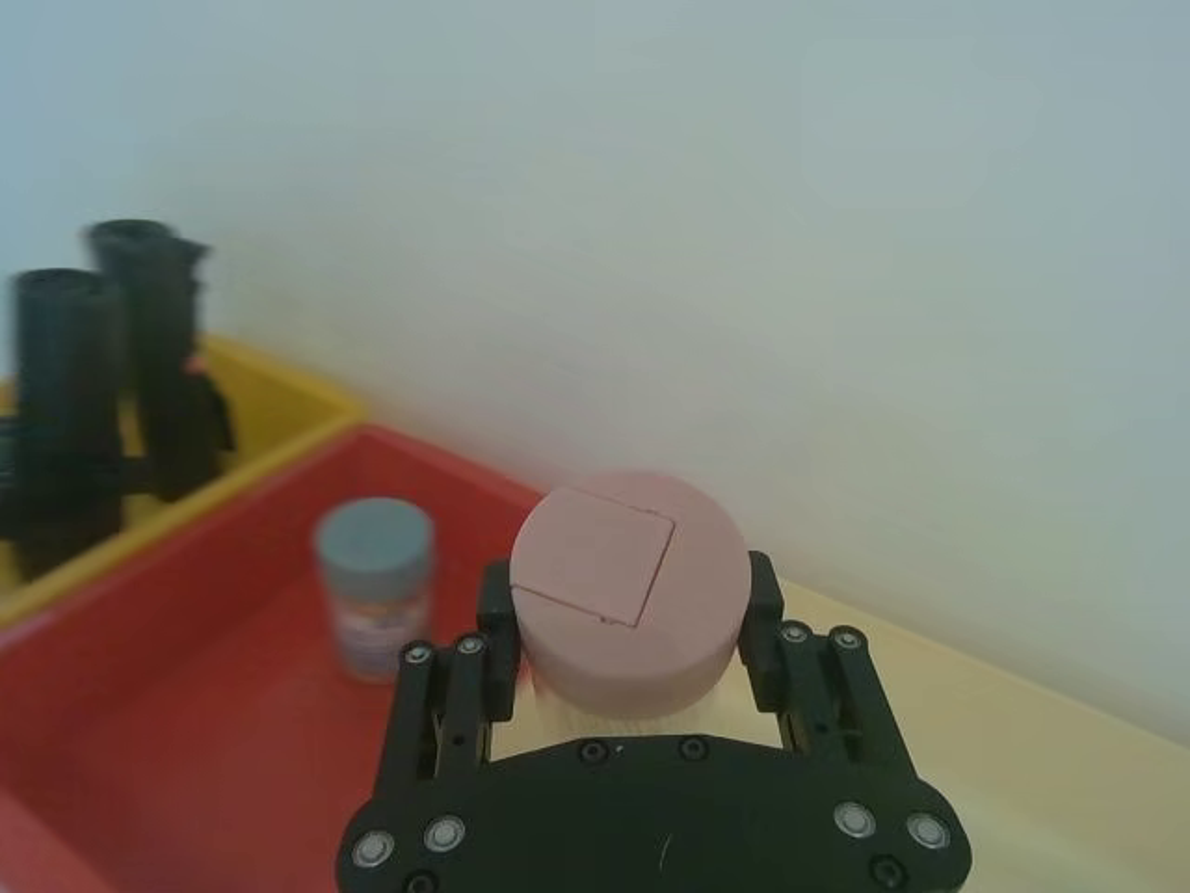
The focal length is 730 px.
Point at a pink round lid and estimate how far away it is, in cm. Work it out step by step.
Location: (629, 562)
Edge pixels: (631, 473), (631, 717)
Span in the image = 717 - 473 = 244 px
Real span ~ 5.3 cm
Depth = focal length * real span / span in the image = 730 * 5.3 / 244 = 15.9 cm
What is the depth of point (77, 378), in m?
0.313
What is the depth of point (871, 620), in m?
0.314
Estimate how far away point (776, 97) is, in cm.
27.7
